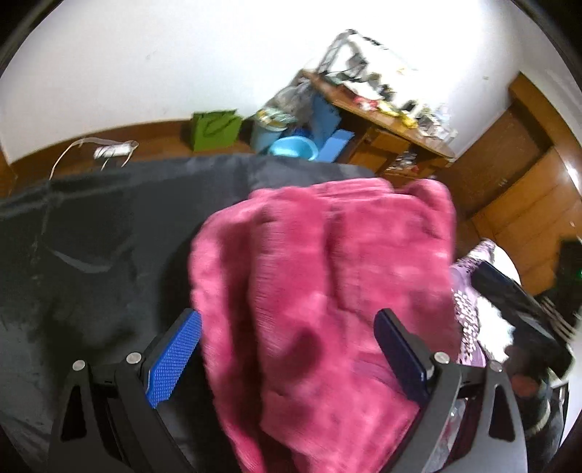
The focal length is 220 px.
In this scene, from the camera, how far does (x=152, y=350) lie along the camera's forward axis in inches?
2.85

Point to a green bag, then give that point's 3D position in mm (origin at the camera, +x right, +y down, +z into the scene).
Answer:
[215,129], at (-441, -735, 1212)

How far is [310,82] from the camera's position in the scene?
1112 mm

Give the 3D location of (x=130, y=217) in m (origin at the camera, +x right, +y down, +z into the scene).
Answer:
(-0.196, -0.038, 0.233)

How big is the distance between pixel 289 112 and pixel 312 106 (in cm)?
15.6

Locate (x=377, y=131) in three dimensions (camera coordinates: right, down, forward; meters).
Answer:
(0.568, -0.723, 1.181)

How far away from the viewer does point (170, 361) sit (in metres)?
0.076

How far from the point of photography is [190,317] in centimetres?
10.3

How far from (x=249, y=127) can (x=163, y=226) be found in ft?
4.676

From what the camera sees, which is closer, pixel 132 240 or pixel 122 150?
pixel 132 240

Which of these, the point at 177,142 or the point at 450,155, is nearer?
the point at 177,142

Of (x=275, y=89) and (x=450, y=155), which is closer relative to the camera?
(x=275, y=89)

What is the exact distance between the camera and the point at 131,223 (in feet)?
0.759

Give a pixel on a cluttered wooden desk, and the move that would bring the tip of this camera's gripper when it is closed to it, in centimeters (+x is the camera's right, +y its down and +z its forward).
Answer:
(385,120), offset (64.1, -85.6, 104.9)

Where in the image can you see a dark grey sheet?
(91,262)

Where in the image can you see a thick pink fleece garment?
[323, 291]

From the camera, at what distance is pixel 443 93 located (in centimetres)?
149.5

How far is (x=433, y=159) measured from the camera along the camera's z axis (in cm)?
172.0

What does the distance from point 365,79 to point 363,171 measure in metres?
1.420

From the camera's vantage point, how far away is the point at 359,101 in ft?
3.607

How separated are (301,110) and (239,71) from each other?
47.3cm

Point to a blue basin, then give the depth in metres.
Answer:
(293,147), 1.372 metres
